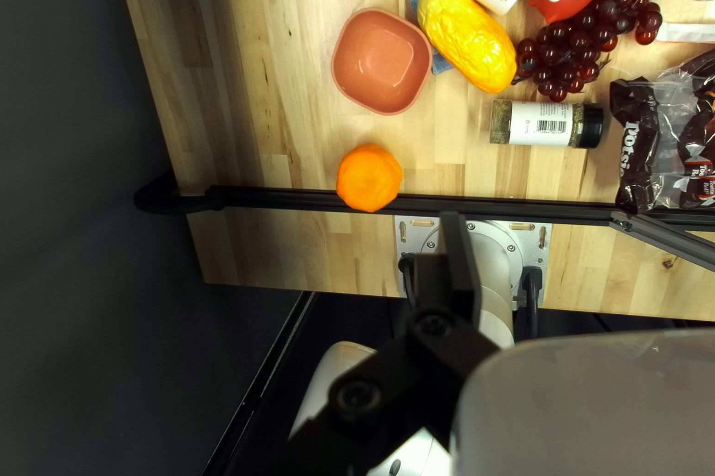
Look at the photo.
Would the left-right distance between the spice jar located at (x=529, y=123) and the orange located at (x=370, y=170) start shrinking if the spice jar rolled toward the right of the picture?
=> no
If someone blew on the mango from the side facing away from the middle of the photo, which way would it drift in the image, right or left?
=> left
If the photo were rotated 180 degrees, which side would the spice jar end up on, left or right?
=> left
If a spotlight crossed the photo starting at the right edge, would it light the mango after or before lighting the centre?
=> before
